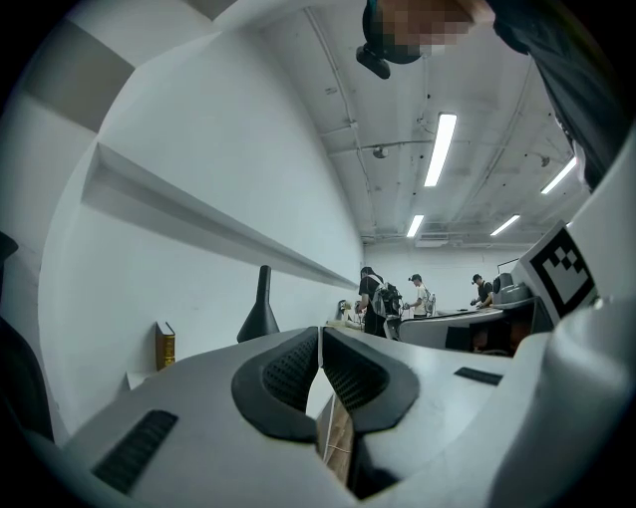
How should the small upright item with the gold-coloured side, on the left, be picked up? Gently, gripping both sides.
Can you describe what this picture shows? A fisheye view past a gripper's black fingers shows a white room with bright ceiling lights, a few people in the background and someone leaning in close from above.
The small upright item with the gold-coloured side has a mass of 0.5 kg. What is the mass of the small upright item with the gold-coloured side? Its mass is 0.5 kg.
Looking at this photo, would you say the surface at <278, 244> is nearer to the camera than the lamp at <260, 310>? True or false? false
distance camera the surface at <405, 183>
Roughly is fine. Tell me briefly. It's 2.6 metres away.
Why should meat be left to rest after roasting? Resting lets the juices settle back through the meat so it stays moist when carved.
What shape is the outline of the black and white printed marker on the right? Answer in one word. Square
